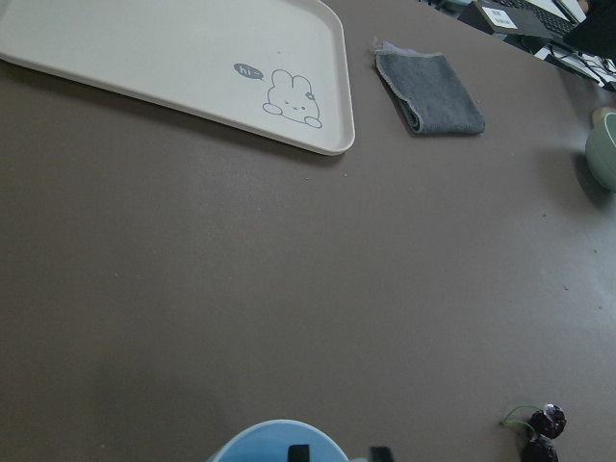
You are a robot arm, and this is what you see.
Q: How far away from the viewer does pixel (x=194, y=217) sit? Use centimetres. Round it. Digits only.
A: 32
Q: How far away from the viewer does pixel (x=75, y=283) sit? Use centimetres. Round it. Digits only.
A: 26
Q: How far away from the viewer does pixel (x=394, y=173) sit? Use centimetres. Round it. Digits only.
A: 44
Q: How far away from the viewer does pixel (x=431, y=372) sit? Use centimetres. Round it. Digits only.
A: 35
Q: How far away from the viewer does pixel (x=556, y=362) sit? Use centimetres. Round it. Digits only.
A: 42
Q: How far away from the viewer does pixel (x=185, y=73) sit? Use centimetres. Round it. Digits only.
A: 37
